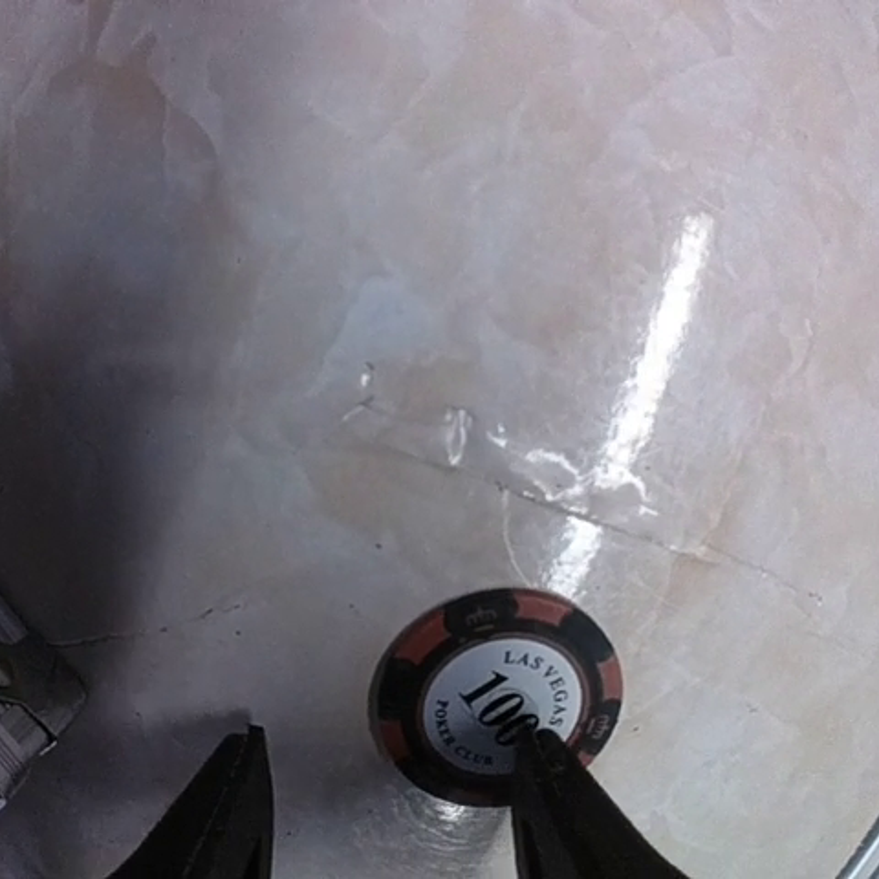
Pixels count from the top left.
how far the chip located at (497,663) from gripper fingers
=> ~0.023 m.
